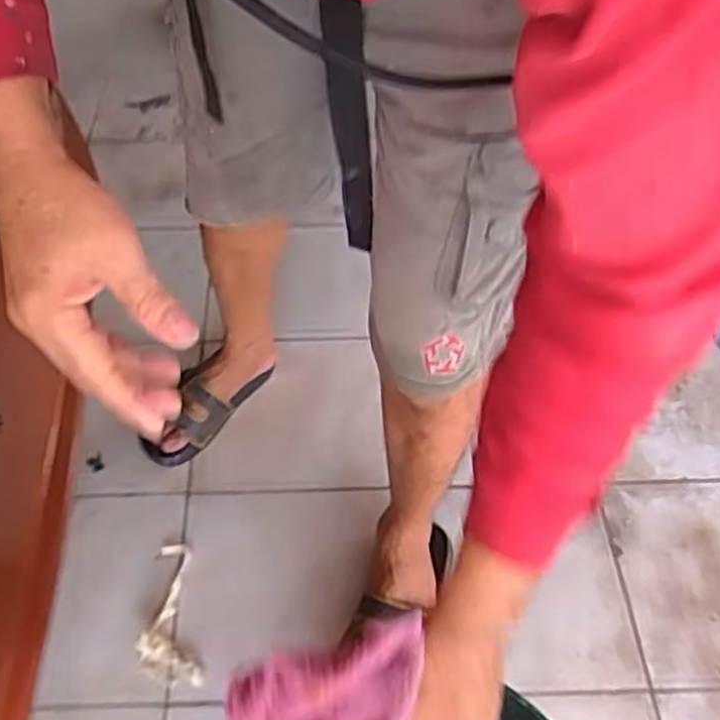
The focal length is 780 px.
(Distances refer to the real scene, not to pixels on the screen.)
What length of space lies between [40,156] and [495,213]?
32.5 cm

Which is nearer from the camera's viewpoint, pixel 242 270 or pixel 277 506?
pixel 242 270

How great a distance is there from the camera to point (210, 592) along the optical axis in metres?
1.022

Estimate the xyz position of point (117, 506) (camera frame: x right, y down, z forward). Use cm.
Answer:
(-34.6, 20.9, 109.7)

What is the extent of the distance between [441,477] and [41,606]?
1.349 feet

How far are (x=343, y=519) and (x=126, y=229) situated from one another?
74.1 cm

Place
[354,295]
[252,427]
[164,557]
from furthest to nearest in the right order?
1. [354,295]
2. [252,427]
3. [164,557]

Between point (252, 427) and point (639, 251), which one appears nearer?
point (639, 251)

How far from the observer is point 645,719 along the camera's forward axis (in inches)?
36.81

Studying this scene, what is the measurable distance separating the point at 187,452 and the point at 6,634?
0.553 m

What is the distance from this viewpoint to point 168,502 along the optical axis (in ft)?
3.662

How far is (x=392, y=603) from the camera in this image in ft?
3.199

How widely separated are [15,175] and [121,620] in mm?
747

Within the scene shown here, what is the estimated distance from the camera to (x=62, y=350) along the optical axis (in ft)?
1.348

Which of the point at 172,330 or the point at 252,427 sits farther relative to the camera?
the point at 252,427

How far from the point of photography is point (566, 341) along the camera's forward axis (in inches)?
15.89

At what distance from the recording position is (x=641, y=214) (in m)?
0.340

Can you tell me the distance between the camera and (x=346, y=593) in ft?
3.308

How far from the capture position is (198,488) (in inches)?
44.67

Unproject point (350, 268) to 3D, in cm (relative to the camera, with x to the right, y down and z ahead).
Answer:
(-1.8, -15.9, 137.1)

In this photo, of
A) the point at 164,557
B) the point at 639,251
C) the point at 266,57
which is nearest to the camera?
the point at 639,251

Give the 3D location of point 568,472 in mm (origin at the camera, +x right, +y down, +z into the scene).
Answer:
(113, 61, 429)

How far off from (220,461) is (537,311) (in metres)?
0.828
